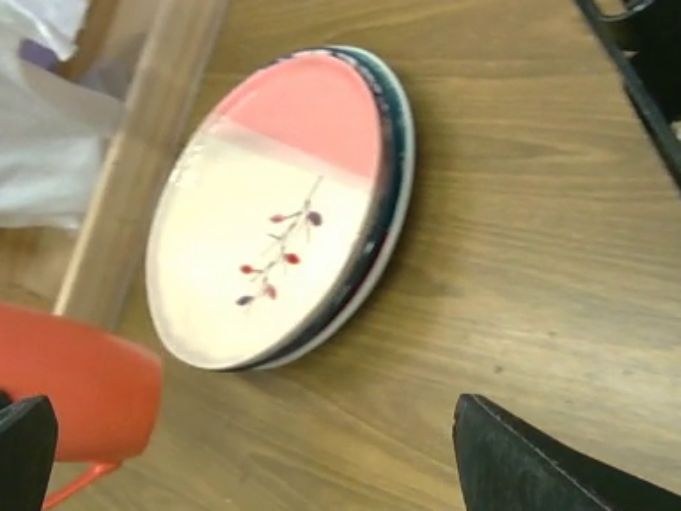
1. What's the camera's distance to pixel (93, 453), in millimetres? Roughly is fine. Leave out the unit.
352
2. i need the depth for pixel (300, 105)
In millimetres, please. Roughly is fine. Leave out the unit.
449
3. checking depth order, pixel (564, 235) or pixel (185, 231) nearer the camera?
pixel (564, 235)
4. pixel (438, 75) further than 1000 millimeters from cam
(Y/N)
N
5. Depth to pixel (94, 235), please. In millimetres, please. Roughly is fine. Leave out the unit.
576
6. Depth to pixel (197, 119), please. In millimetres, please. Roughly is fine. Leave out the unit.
605
